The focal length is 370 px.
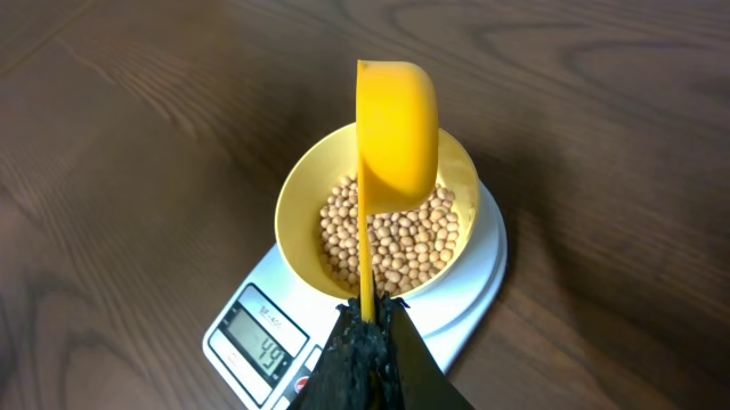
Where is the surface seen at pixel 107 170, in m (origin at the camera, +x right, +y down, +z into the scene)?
(-0.297, -0.038, 0.430)

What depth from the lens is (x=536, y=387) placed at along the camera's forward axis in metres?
0.215

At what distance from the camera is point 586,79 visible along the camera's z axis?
1.007 ft

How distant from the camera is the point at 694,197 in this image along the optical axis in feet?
0.788

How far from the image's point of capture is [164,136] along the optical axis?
16.95 inches

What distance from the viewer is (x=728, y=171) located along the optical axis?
0.242 m

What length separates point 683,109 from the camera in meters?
0.271

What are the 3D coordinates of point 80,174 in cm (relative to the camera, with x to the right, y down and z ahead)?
(-33.9, -3.4, 44.2)

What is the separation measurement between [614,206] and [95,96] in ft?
2.076

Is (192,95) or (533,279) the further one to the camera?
(192,95)

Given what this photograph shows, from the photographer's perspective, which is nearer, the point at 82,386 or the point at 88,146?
the point at 82,386

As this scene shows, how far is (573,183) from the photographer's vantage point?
26.7 cm

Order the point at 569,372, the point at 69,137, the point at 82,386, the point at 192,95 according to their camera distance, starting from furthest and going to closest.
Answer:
the point at 69,137, the point at 192,95, the point at 82,386, the point at 569,372

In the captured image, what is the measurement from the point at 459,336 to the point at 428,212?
0.252 feet

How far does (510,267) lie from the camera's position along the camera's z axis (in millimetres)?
252

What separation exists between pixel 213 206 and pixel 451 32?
0.971 ft

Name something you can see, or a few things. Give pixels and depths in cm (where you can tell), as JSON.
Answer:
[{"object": "bowl", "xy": [299, 211], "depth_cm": 23.7}, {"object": "yellow scoop", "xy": [397, 125]}]

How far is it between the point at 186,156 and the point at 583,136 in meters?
0.381
